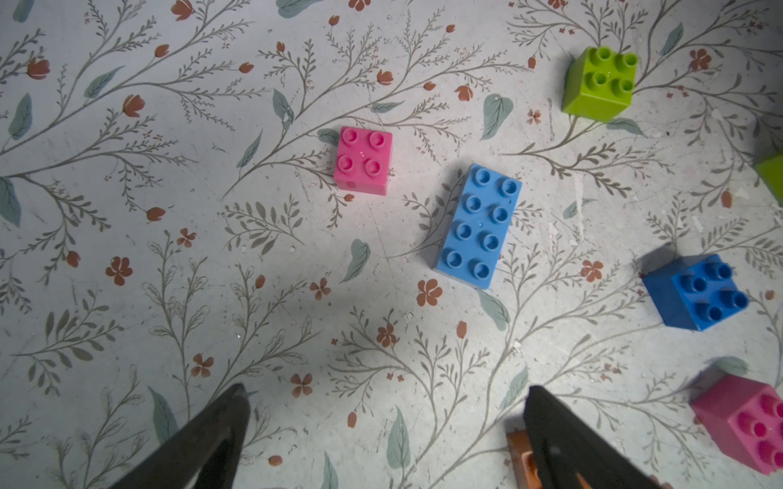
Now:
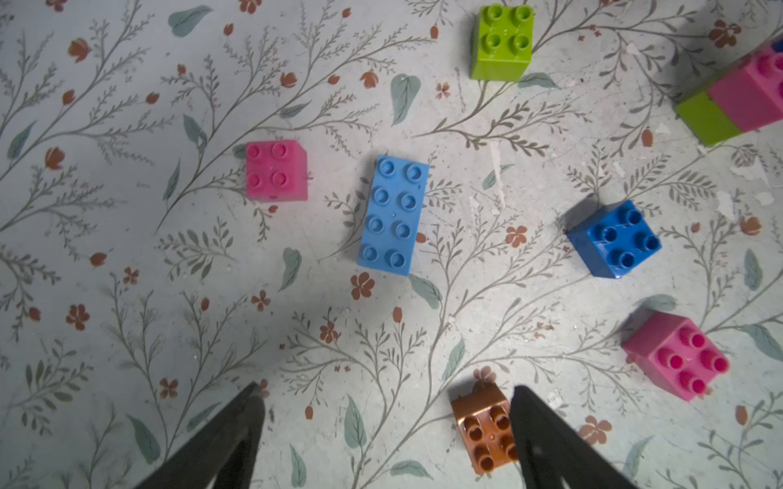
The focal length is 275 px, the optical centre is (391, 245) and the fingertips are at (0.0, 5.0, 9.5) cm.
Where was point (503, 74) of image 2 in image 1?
[593, 114]
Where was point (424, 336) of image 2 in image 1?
[486, 357]
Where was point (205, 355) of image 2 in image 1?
[249, 336]
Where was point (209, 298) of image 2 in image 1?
[265, 276]
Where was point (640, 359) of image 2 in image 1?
[711, 421]
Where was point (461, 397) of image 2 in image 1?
[517, 431]
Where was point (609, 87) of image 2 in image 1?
[693, 145]
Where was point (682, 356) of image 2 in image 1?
[765, 425]
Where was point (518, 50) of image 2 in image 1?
[621, 92]
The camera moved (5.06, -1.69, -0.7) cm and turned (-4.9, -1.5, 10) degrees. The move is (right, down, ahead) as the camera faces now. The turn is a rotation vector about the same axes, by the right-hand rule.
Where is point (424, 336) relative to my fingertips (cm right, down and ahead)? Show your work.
Same point in image 1: (486, 357)
Lens distortion: small
Corrected for the turn = (486, 357) rotated by (4.9, 1.5, -10) degrees = (507, 313)
Shift in x = 507 − 424 = 83 px
Pixels from centre = 507 − 391 = 116 px
Depth = (focal length × move right − pixels from centre × move ahead) / shift = (275 × 5.06 − 116 × (-0.7)) / 83 = (1391.5 − (-81.2)) / 83 = 1472.7 / 83 = 17.7 cm
Right of the camera ≈ 2.1 cm
Down from the camera ≈ 5.5 cm
From the fingertips = (right, down, depth) − fingertips = (2.1, 5.5, 17.7) − (0.0, 5.0, 9.5) = (2.1, 0.5, 8.2) cm
Between the fingers? no
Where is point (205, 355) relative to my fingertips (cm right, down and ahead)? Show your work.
Same point in image 1: (249, 336)
Lens distortion: small
Corrected for the turn = (249, 336) rotated by (4.9, 1.5, -10) degrees = (277, 331)
Shift in x = 277 − 205 = 72 px
Pixels from centre = 277 − 391 = -114 px
Depth = (focal length × move right − pixels from centre × move ahead) / shift = (275 × 5.06 − (-114) × (-0.7)) / 72 = (1391.5 − 79.8) / 72 = 1311.7 / 72 = 18.2 cm
Right of the camera ≈ -12.4 cm
Down from the camera ≈ 6.8 cm
From the fingertips = (right, down, depth) − fingertips = (-12.4, 6.8, 18.2) − (0.0, 5.0, 9.5) = (-12.4, 1.8, 8.7) cm
Between the fingers? no
